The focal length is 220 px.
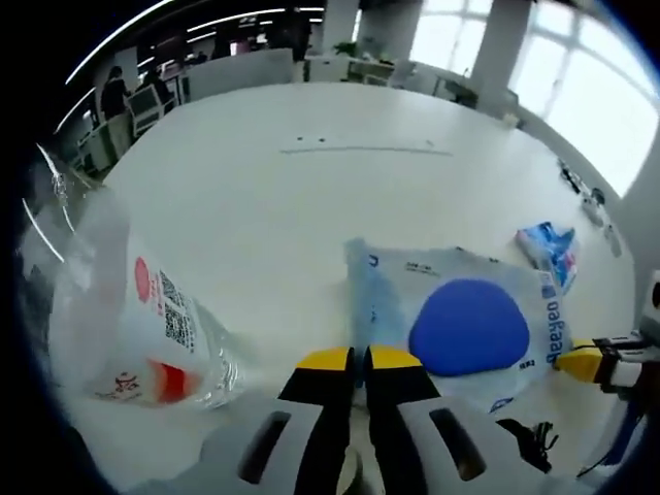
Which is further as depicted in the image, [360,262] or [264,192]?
[264,192]

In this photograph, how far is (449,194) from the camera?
0.257 metres

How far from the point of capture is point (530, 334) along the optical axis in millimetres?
134

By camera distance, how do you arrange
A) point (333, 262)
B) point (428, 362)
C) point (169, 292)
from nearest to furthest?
point (169, 292) < point (428, 362) < point (333, 262)

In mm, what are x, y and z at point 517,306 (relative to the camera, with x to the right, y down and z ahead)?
(139, 44, 143)

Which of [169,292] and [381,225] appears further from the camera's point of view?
[381,225]

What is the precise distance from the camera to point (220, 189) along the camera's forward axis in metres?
0.212

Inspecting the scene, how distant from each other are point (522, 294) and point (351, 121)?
0.395 m

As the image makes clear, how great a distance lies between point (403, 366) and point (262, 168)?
0.257 metres

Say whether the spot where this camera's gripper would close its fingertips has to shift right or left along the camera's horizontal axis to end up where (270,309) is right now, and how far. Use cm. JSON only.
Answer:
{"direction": "left", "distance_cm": 5.5}

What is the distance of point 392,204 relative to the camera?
226 millimetres

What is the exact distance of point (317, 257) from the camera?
175mm

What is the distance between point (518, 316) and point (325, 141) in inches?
12.77

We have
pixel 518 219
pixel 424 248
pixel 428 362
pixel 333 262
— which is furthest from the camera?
pixel 518 219

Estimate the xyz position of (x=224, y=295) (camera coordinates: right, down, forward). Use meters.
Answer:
(-0.097, 0.031, 0.143)

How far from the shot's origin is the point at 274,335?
0.437 feet

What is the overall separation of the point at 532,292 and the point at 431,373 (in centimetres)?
13.1

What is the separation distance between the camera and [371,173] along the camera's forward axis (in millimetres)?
257

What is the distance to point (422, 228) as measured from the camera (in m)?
0.211

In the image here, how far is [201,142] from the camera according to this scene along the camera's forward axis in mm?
283

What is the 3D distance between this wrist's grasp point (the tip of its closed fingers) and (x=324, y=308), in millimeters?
33

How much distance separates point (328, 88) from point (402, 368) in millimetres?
769

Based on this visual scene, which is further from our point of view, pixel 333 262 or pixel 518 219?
pixel 518 219

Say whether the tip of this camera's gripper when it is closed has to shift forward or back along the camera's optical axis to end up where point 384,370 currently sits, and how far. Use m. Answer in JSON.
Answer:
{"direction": "back", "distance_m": 0.042}

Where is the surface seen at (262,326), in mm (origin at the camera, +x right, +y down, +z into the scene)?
(-62, 50, 136)

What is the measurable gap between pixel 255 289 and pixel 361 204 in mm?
131

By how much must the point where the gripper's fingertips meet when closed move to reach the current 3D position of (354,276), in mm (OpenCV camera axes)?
(4, -36, 16)
